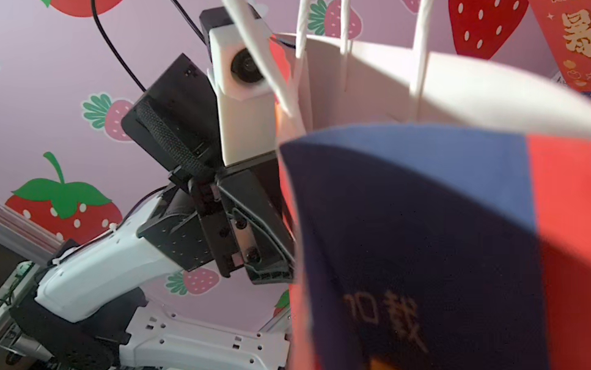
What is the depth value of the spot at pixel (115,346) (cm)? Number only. 52.5
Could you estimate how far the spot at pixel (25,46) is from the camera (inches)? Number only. 27.2
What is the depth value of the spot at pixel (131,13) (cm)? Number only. 68.1
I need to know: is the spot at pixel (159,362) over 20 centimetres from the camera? yes
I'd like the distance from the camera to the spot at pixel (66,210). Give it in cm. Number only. 78.8
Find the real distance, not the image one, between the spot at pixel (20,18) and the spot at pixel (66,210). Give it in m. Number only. 0.281
